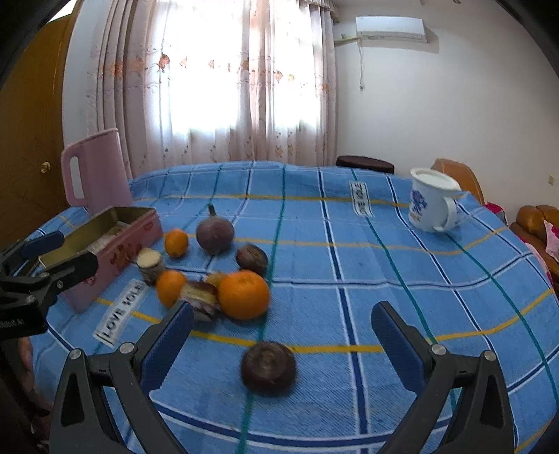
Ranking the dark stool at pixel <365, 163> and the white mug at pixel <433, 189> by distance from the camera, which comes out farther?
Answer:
the dark stool
